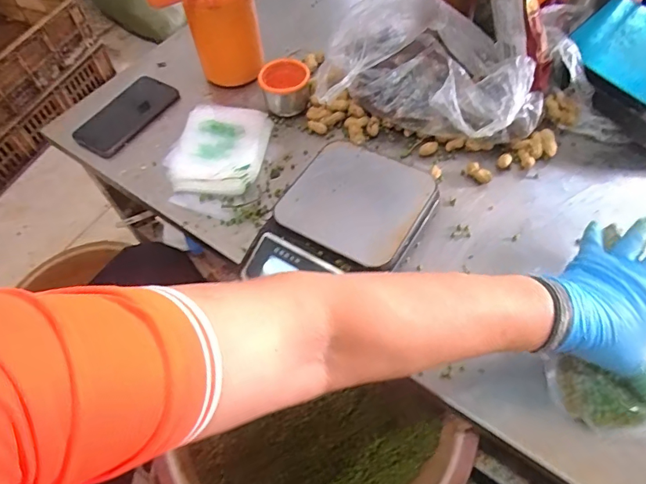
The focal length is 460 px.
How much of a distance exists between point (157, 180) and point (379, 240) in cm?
32.2

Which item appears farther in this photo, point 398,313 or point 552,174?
point 552,174

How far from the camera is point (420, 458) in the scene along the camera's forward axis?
561 mm

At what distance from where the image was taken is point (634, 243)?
41.8 centimetres

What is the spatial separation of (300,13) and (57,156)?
0.861m

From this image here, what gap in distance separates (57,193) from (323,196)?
1169 millimetres

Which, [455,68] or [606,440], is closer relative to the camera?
[606,440]

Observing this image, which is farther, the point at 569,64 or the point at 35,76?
the point at 35,76

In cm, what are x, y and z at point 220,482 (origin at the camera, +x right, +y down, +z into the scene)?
(-11.9, 28.0, 53.2)

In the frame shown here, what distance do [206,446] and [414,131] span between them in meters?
0.480

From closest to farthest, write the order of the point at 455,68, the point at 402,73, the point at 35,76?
the point at 455,68
the point at 402,73
the point at 35,76

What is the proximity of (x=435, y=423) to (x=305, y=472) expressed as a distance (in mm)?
171

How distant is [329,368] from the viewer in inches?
11.40

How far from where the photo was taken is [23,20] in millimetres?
1617

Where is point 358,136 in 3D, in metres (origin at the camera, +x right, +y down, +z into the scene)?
(0.049, -0.146, 0.636)

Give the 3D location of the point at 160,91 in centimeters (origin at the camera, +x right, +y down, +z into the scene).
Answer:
(-25.9, -23.9, 72.8)

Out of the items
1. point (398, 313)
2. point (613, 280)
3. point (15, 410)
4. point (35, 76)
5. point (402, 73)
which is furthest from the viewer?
point (35, 76)

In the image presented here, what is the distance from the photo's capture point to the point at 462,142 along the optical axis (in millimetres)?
612

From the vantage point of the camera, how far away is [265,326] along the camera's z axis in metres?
0.253

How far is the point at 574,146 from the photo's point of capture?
0.619 meters

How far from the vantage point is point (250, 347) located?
24.6 centimetres

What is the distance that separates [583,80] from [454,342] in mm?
471

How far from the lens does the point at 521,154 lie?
60.3 centimetres
